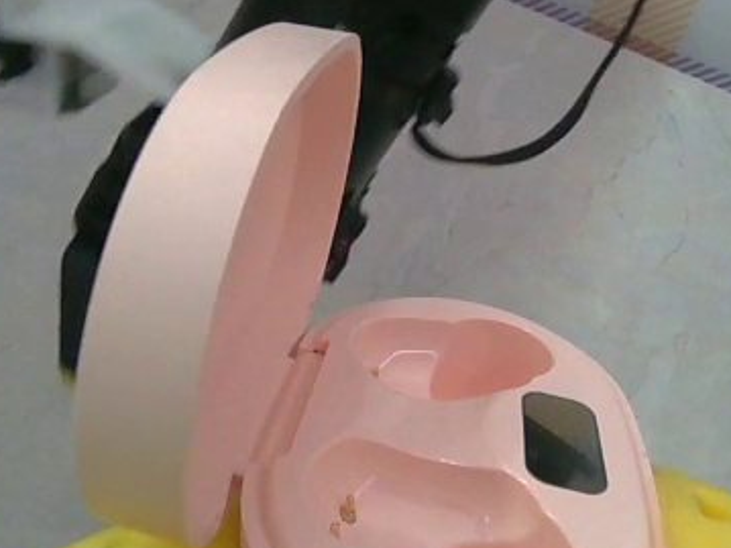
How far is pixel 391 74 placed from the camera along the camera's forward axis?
20.4 centimetres

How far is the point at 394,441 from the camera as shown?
3.11 inches

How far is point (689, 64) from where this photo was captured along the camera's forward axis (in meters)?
0.71

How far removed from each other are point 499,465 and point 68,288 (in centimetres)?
15.8

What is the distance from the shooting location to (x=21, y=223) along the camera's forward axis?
1.463ft

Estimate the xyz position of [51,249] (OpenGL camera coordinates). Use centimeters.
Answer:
(-16.3, 1.3, -43.7)

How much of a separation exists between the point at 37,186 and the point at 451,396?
0.42 metres

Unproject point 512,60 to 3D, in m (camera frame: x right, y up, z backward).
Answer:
(0.119, 0.173, -0.630)

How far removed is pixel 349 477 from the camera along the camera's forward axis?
0.253 ft

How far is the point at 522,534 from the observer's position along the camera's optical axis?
72 millimetres

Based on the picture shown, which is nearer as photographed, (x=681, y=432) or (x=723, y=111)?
(x=681, y=432)

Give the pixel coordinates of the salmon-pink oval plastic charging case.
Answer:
(461, 546)

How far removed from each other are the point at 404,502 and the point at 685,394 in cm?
39.0

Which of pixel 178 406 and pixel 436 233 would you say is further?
pixel 436 233

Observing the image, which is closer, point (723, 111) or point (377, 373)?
point (377, 373)

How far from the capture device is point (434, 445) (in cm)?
7.9

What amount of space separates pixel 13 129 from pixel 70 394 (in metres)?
0.20

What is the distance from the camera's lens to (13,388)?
1.246 feet
